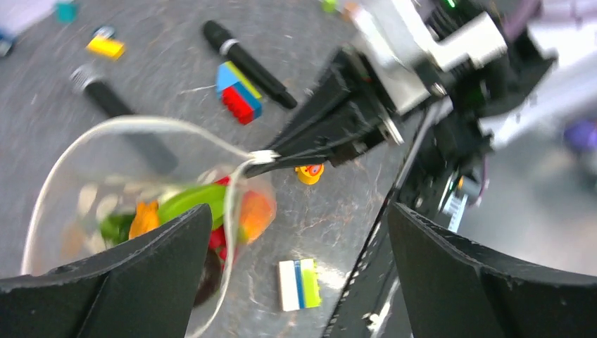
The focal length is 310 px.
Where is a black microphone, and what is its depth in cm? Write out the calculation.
Pixel: (224, 44)
Edge pixels: (204, 23), (291, 108)
Span in the image = sqrt((291 - 204)**2 + (108 - 23)**2) = 122 px
True span ~ 22.7 cm
Distance from the camera = focal length * true span / span in the image = 310 * 22.7 / 122 = 57.7 cm
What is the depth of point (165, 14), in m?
0.605
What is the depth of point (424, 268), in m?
0.102
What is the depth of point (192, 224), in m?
0.120
